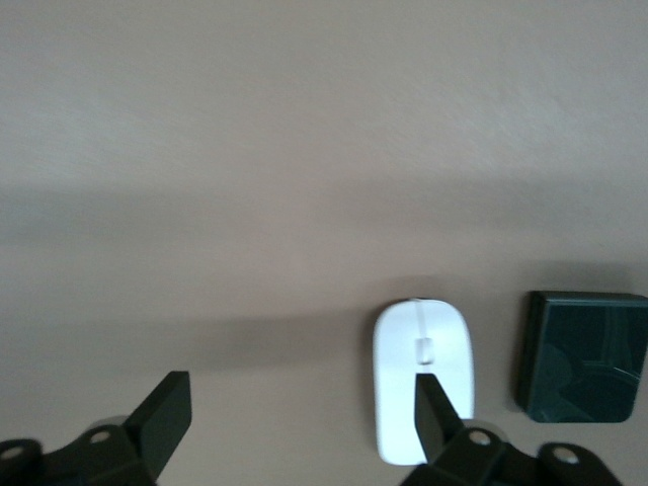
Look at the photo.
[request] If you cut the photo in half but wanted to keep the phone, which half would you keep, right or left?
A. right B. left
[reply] A
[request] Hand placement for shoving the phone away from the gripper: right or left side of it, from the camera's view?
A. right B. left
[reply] B
